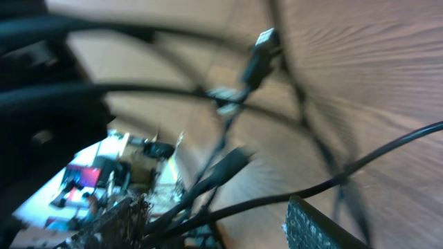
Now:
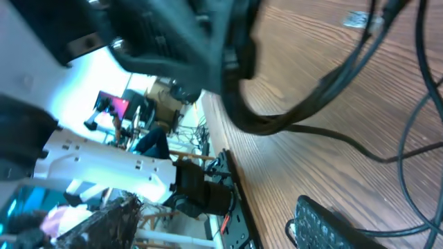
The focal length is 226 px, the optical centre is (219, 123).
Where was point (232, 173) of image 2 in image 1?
[214, 231]
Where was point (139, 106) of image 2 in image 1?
[112, 171]
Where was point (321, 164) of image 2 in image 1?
hidden
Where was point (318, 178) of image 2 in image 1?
hidden
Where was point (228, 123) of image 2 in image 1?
hidden
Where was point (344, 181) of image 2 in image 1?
hidden
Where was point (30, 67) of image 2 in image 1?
out of view
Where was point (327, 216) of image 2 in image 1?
on the gripper
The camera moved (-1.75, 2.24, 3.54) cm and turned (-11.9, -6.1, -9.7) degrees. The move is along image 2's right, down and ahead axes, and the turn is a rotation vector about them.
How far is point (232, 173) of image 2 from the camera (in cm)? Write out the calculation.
Same point in image 1: (214, 231)
Lens distortion: small
Without the rotation = (214, 231) rotated by (11.9, 6.1, 9.7) degrees = (225, 178)
Parallax in x = 225 − 232 = -7 px, too small to triangulate
Depth by eye ≈ 50.8 cm
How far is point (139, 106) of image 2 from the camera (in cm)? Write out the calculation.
Same point in image 1: (112, 171)
Lens distortion: small
Without the rotation = (112, 171) rotated by (11.9, 6.1, 9.7) degrees = (139, 107)
Parallax in y = 107 − 106 = 1 px, too small to triangulate
Depth by eye ≈ 293.9 cm
